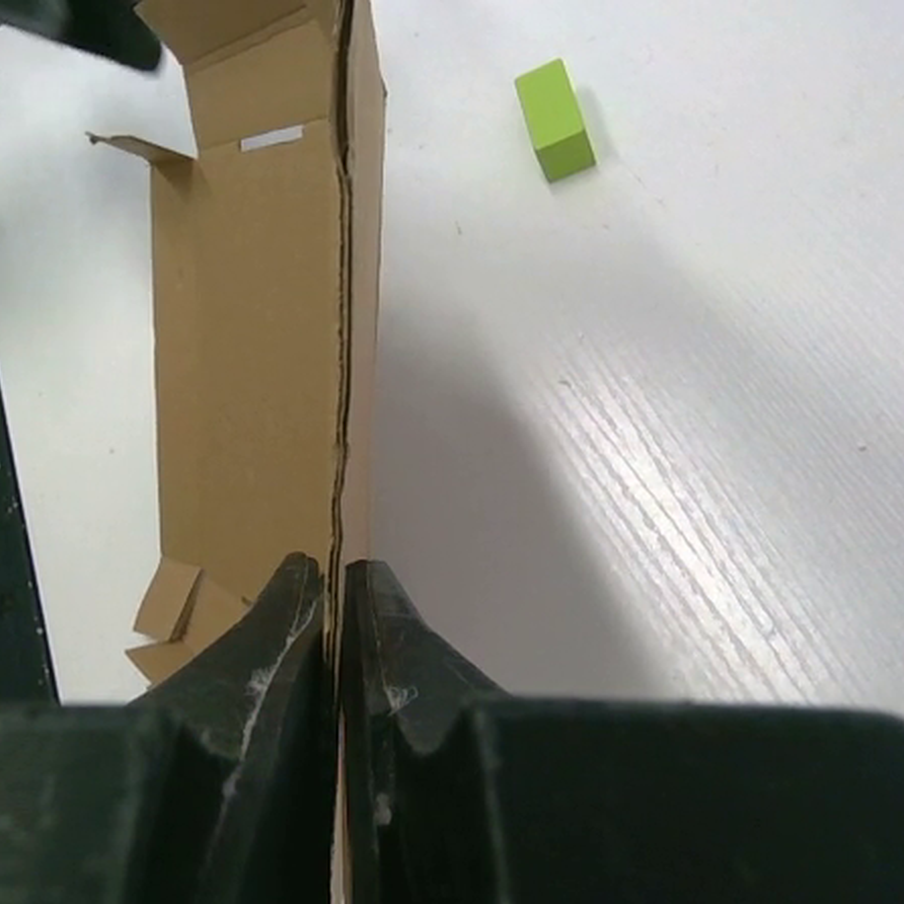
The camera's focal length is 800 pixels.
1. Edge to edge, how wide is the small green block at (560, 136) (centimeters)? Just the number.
2.4
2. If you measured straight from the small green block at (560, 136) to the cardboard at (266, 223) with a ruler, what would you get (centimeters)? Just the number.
16.7
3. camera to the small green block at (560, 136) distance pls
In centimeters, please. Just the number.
36.9
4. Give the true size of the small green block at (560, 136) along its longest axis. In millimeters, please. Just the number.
55
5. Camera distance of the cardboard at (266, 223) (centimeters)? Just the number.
28.6
